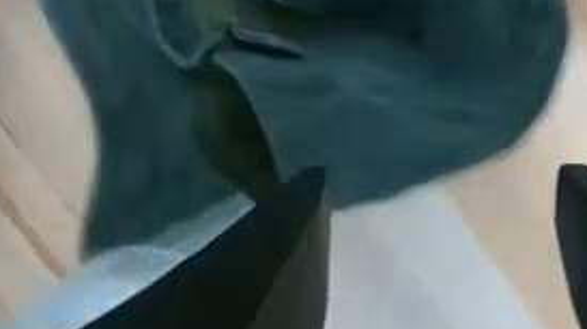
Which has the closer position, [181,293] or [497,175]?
[181,293]

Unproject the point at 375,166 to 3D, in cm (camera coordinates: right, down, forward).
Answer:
(2.3, 0.0, 19.4)

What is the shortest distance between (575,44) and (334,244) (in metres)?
0.141

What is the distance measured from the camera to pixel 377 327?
329 mm

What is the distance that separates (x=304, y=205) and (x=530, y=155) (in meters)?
0.194

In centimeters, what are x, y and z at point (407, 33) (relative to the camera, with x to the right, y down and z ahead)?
(3.8, -4.4, 22.8)

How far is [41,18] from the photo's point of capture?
0.346 meters

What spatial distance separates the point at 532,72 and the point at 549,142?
58 mm

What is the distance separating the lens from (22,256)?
1.388ft

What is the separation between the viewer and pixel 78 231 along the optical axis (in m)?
0.393

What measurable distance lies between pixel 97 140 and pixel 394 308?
164 millimetres

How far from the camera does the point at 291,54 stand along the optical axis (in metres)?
0.229

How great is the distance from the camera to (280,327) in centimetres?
7.5

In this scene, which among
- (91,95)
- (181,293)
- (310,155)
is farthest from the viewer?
(91,95)

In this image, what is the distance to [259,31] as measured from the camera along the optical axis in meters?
0.255

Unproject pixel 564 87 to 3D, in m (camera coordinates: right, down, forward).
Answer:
(0.099, -0.028, 0.244)

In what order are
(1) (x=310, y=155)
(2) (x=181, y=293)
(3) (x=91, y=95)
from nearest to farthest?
(2) (x=181, y=293), (1) (x=310, y=155), (3) (x=91, y=95)

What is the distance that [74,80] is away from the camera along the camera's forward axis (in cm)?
35.3

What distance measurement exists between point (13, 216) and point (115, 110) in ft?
0.388

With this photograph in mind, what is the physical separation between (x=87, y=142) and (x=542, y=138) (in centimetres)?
22.4

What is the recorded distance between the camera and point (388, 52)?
0.224 meters

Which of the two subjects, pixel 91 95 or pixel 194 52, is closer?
pixel 194 52
